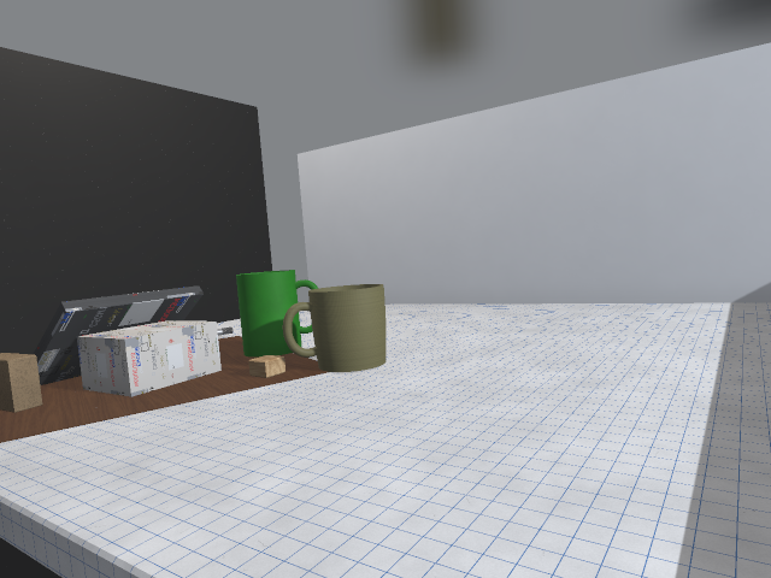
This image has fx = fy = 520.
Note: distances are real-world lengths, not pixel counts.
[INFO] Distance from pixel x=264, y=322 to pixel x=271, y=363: 128 mm
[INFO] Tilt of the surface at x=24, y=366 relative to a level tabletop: 90 deg
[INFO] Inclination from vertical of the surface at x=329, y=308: 1 deg
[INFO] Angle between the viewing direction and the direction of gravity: 86 deg
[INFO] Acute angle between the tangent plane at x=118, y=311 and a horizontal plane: 38 deg
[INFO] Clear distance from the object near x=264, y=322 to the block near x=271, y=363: 89 mm
